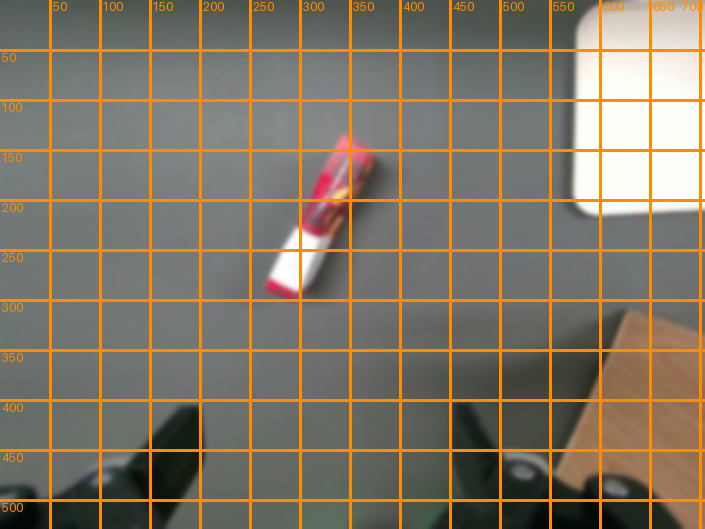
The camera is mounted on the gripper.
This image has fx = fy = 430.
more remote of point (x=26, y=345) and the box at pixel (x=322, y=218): Point (x=26, y=345).
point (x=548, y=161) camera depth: 22.6 inches.
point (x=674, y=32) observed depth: 21.5 inches.
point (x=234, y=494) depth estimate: 26.2 inches.
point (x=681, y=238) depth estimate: 22.9 inches.
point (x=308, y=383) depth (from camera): 25.0 inches.
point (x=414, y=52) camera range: 22.2 inches.
